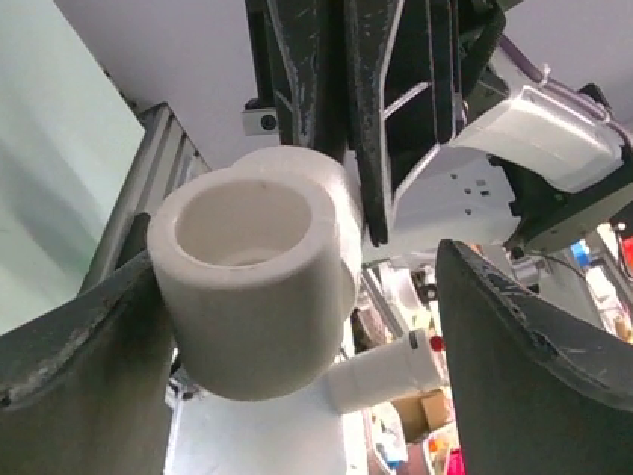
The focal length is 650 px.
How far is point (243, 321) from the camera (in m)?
0.107
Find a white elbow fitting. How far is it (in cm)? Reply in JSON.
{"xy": [256, 294], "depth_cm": 10.4}
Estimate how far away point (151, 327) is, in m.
0.116
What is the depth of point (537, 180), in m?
0.531
